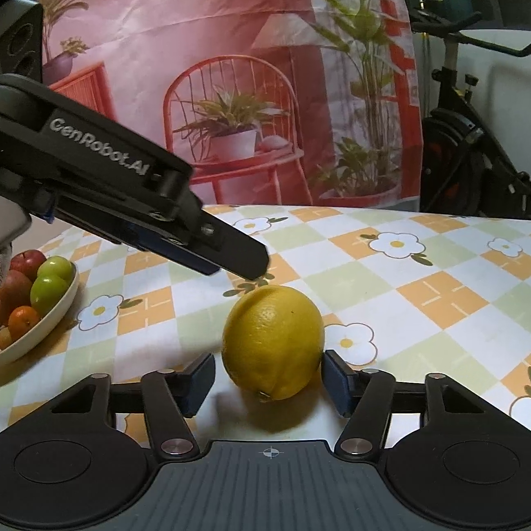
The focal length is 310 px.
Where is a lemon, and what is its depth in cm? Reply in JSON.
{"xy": [273, 341], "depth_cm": 12.7}
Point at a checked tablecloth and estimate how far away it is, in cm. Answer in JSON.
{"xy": [445, 294], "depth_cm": 20.7}
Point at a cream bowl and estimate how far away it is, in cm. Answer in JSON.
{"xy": [57, 311], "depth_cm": 24.1}
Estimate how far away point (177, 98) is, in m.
0.728
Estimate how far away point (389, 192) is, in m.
1.068
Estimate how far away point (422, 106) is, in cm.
94.6
